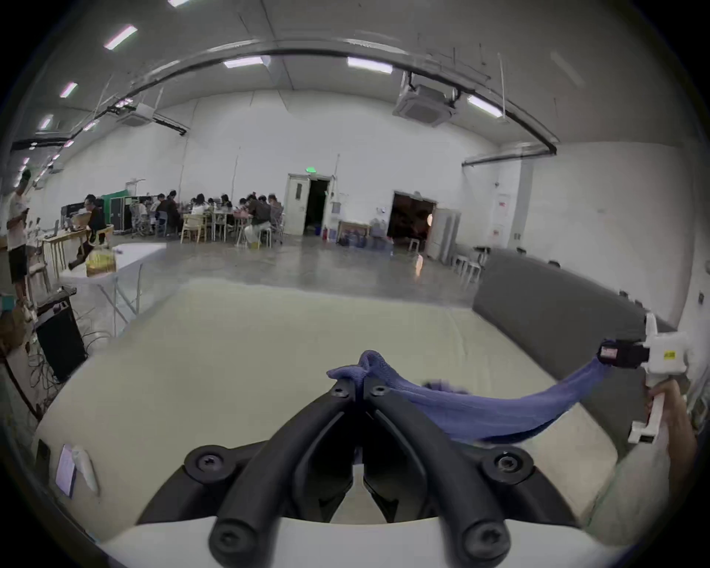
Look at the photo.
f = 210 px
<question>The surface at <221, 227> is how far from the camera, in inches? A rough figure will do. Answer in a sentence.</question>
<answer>Seen from the camera, the surface at <221, 227> lies at a depth of 186 inches.</answer>
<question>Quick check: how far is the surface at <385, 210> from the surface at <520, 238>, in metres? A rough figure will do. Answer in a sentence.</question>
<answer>In the real scene, the surface at <385, 210> and the surface at <520, 238> are separated by 5.19 metres, point to point.</answer>
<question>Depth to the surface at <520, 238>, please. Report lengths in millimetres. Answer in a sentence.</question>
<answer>Measured from the camera, the surface at <520, 238> is 6137 millimetres away.</answer>
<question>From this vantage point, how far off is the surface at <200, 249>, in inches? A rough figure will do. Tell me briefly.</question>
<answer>The depth of the surface at <200, 249> is 143 inches.</answer>
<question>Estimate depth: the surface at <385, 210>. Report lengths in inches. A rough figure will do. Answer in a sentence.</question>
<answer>The distance between the lens and the surface at <385, 210> is 266 inches.</answer>
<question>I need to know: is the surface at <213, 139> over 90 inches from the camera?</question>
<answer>Yep.</answer>
